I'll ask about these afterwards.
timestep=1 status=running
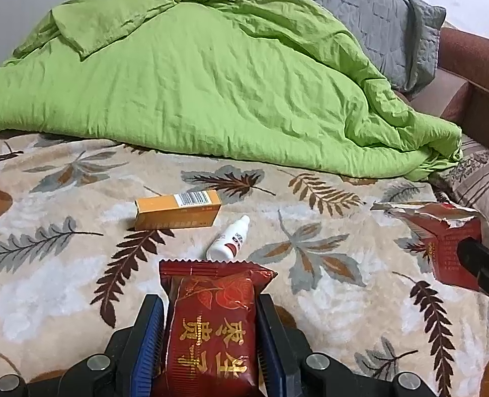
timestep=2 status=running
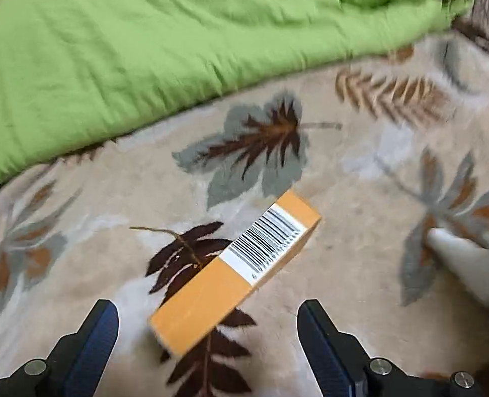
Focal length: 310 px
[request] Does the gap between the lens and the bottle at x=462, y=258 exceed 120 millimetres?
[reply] Yes
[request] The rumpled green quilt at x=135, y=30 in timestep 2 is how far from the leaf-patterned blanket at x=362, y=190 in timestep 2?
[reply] 314 millimetres
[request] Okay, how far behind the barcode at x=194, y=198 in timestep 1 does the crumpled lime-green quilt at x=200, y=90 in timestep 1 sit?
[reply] 249 millimetres
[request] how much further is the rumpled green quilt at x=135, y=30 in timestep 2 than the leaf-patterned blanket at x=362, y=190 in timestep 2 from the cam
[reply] 98 millimetres
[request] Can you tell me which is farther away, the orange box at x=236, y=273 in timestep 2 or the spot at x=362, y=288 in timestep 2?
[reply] The spot at x=362, y=288 in timestep 2
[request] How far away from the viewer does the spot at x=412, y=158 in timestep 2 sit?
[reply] 243 millimetres
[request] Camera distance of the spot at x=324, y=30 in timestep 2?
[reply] 384 millimetres
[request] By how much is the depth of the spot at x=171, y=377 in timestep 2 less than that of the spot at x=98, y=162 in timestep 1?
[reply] 331 millimetres
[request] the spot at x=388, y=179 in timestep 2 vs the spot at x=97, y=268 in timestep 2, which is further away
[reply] The spot at x=388, y=179 in timestep 2
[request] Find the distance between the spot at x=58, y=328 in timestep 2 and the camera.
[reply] 154 millimetres
